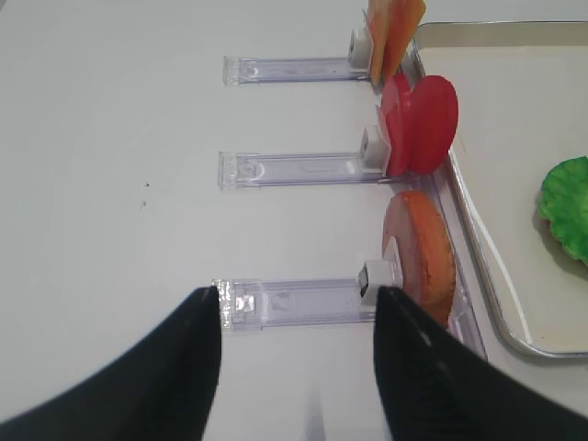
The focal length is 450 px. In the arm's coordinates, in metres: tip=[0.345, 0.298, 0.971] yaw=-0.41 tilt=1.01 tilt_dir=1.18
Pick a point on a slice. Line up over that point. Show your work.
Slice: at (413, 220)
Where the gripper would land: (305, 435)
Offset right in the picture ~ 0.065 m
Offset up in the picture ~ 0.094 m
Picture right, in the arm's axes = (cos(yaw), sin(yaw)) = (cos(-0.41), sin(-0.41)) = (0.917, -0.399)
Picture up, in the arm's axes = (-sin(yaw), cos(yaw)) = (0.399, 0.917)
Move = offset right * picture right + offset up * picture up = 0.065 * (0.917, -0.399) + 0.094 * (0.399, 0.917) = (0.097, 0.060) m
New position = tip + move = (0.345, 0.298) + (0.097, 0.060) = (0.442, 0.358) m
Length of the move = sqrt(0.097**2 + 0.060**2) = 0.114 m
Lined up before the move (within 0.02 m)? 0.114 >= 0.02, so no
